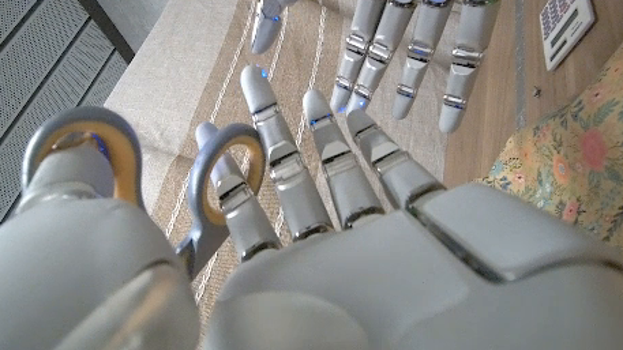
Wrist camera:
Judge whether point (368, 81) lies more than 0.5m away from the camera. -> No
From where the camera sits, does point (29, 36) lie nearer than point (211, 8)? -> No
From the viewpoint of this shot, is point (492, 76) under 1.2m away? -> Yes
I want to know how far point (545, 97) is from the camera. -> Around 0.341m
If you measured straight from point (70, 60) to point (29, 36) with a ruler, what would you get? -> Around 0.187m
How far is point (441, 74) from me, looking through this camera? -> Around 0.747m
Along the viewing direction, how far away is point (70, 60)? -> Around 1.246m
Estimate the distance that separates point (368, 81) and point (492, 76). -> Around 0.341m
